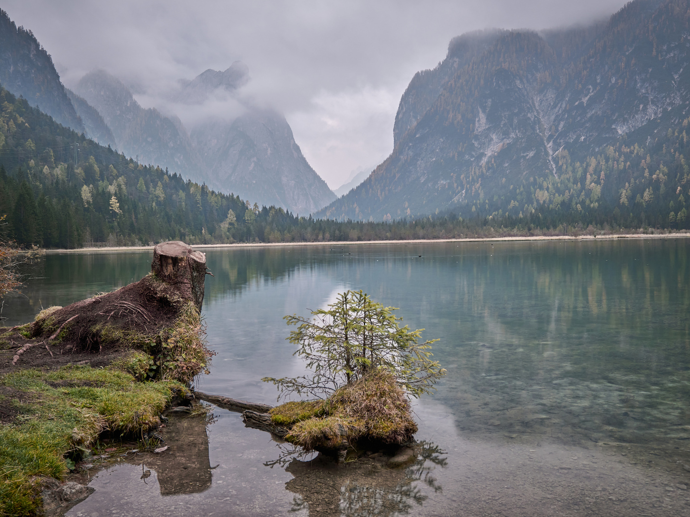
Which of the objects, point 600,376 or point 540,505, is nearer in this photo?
point 540,505

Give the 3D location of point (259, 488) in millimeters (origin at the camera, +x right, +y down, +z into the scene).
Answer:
(-1539, 4135, 7810)

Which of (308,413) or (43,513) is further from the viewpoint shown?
(308,413)

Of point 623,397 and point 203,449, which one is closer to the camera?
point 203,449

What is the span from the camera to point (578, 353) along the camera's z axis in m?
17.9

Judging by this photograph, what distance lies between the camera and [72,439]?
8.24m

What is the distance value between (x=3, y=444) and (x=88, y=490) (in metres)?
1.54

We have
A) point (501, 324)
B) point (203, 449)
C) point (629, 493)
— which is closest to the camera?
point (629, 493)

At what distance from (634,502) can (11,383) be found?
12607 millimetres

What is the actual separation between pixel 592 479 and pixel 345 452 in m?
4.71

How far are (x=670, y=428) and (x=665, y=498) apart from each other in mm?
3777

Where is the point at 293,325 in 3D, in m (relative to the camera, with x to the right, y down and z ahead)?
(-2.97, 3.88, 25.00)

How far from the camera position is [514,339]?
68.2ft

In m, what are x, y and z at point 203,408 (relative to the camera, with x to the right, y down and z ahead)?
(-3.85, 4.08, 11.81)

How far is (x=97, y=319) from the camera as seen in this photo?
14235 millimetres

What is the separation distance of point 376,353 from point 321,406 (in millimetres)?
1811

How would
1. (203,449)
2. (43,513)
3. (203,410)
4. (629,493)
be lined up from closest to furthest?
(43,513) < (629,493) < (203,449) < (203,410)

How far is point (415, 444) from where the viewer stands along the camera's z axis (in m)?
9.83

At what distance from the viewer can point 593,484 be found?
8024 mm

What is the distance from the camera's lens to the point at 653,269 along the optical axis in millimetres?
51297

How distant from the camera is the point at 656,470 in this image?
854cm

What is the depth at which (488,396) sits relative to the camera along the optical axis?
13.1 metres

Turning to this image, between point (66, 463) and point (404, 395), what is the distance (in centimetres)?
690
